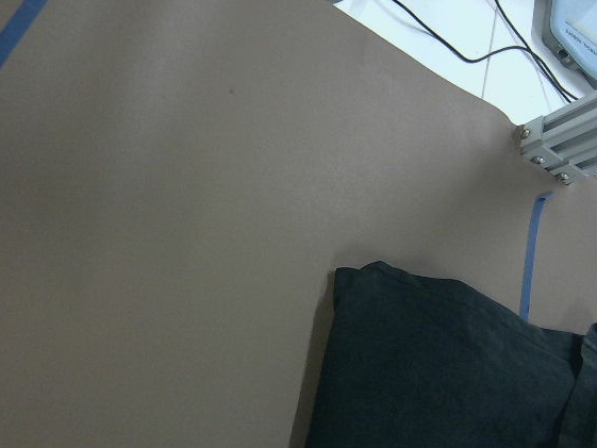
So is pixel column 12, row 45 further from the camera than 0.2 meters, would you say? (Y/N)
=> Y
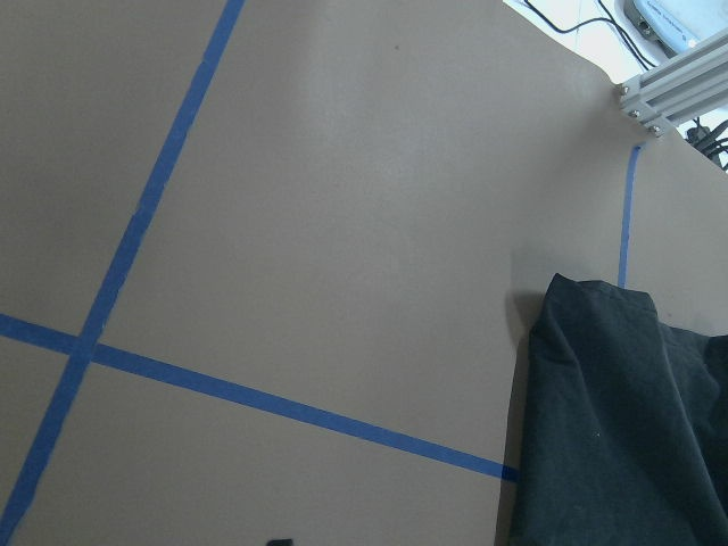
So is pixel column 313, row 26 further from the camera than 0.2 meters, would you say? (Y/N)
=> Y
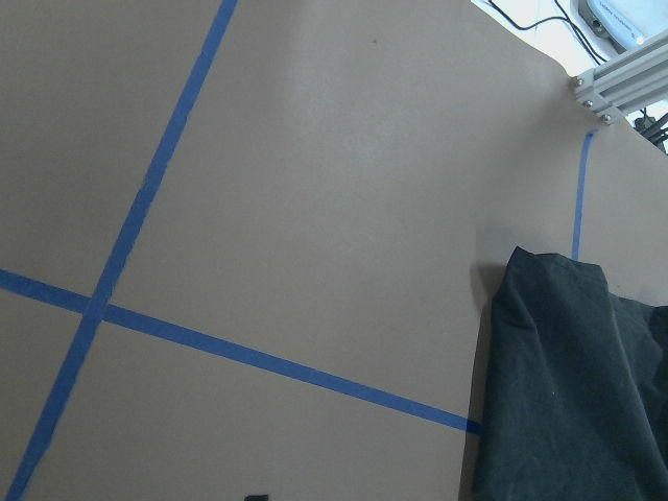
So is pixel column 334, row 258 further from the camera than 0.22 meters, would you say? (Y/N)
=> Y
